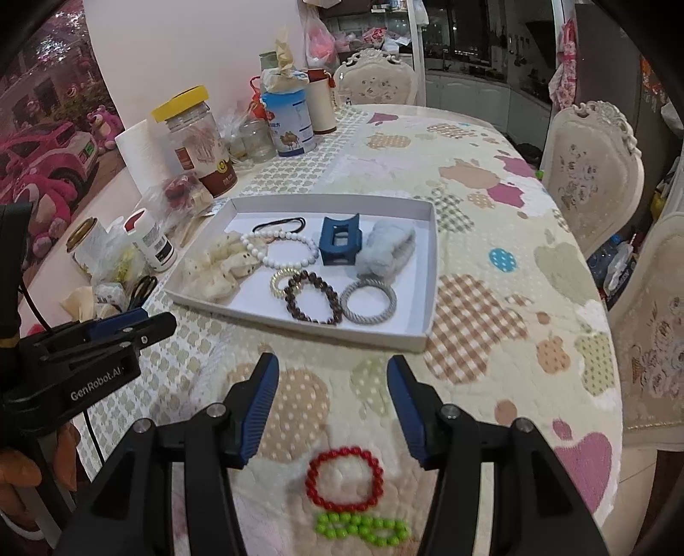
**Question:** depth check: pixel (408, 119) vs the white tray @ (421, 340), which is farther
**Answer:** Pixel (408, 119)

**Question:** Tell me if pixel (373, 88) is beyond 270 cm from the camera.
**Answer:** No

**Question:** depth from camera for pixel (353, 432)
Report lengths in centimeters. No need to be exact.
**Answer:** 20 cm

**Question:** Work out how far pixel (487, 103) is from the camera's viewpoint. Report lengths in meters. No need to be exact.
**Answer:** 2.04 m

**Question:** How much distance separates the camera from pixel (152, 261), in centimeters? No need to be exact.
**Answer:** 37 cm

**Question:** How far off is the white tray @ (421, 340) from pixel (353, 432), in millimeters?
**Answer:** 100 mm

